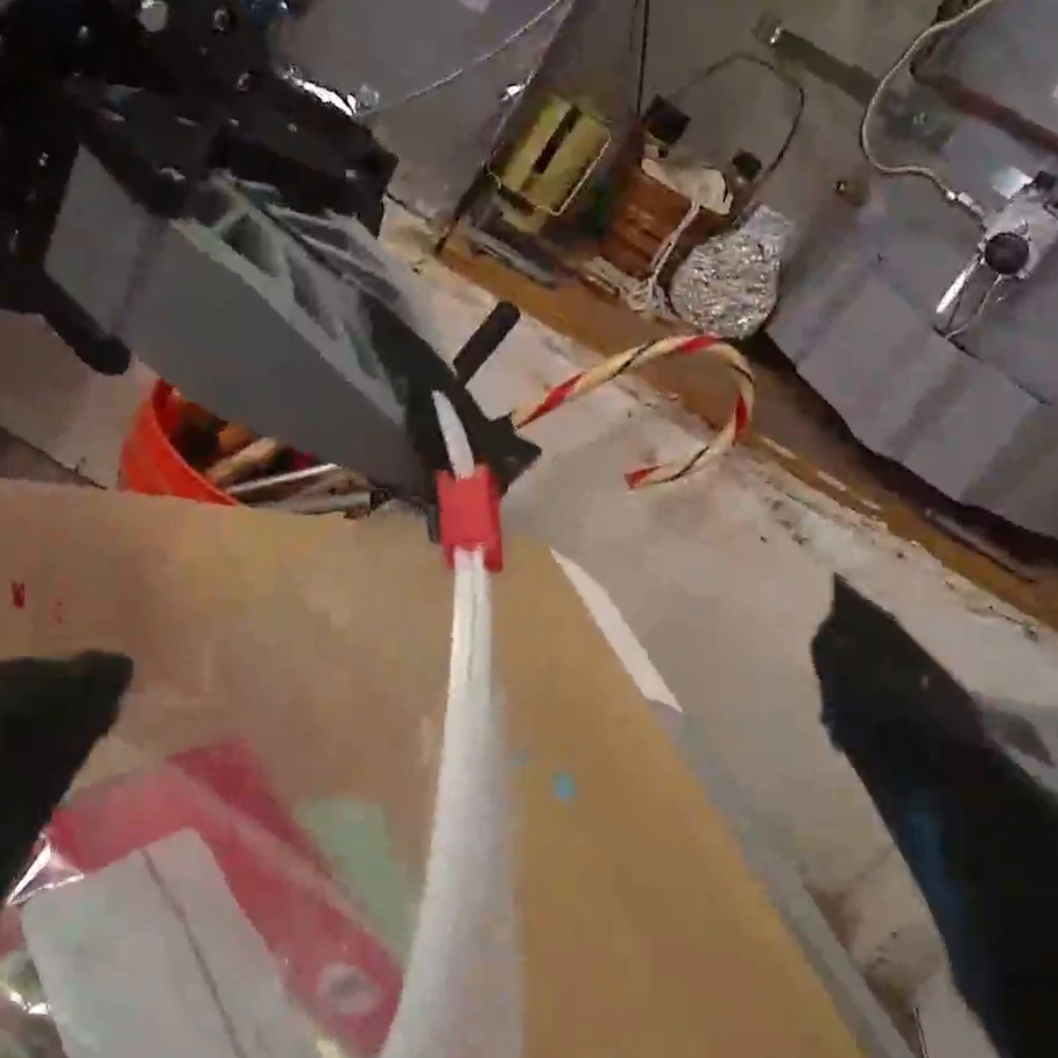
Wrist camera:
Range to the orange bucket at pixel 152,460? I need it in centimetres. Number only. 142.4
